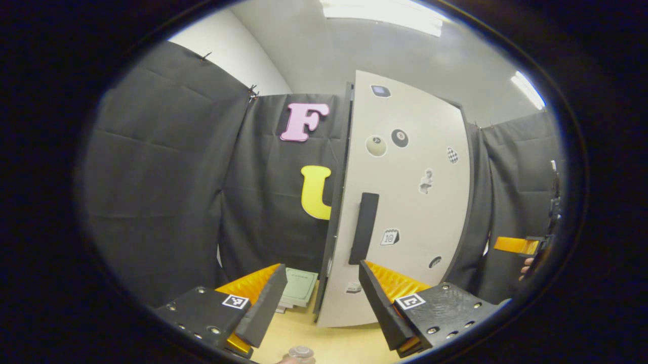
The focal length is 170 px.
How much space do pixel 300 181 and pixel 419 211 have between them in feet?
2.195

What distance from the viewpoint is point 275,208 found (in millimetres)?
868

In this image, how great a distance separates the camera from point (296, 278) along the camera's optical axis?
2.101ft

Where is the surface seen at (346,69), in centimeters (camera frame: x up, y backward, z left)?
(179.7, -168.7, -31.8)

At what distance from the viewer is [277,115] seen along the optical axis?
992 mm

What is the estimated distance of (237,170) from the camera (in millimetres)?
912

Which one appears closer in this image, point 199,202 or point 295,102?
point 199,202

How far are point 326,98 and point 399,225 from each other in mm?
1062

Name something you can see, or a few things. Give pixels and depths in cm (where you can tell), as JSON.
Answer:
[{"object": "bottle", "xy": [299, 353]}, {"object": "cabinet door", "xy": [404, 201], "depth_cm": 31.8}, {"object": "table", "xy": [334, 341]}]

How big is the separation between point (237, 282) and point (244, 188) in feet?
2.963

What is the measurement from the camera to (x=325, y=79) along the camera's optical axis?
1.942m

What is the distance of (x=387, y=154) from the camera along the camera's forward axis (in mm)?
326

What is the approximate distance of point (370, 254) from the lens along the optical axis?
1.024 ft

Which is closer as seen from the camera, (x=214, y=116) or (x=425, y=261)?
(x=425, y=261)

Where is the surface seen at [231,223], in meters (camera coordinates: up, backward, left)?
(-0.276, -0.851, 0.564)

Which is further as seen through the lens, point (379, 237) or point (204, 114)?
point (204, 114)

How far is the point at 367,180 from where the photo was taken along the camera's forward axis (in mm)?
325

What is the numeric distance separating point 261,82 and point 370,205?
1.979 m
